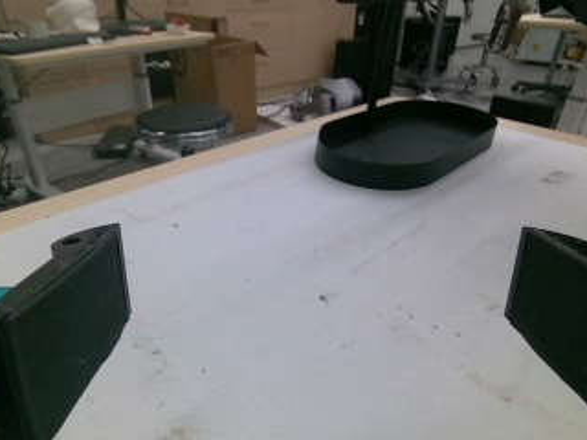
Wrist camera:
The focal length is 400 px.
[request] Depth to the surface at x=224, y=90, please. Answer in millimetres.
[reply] 2246 mm
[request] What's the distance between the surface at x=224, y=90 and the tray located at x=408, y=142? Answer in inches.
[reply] 74.2 in
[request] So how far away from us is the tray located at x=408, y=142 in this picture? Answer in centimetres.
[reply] 55.6 cm
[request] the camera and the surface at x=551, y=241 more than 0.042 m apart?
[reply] yep
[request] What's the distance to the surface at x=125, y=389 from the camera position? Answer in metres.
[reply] 0.214 m
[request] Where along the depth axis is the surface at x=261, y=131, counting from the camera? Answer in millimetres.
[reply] 2485 mm
